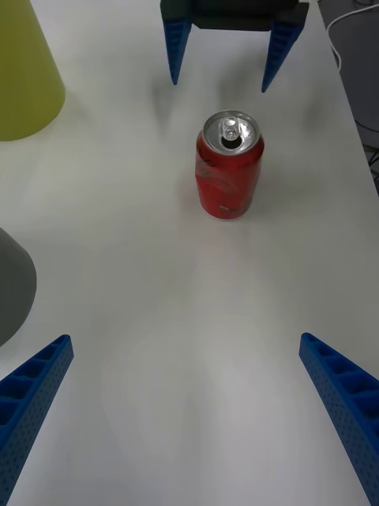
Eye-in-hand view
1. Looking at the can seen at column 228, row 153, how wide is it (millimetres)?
61 millimetres
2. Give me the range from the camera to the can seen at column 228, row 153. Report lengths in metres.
0.267 metres
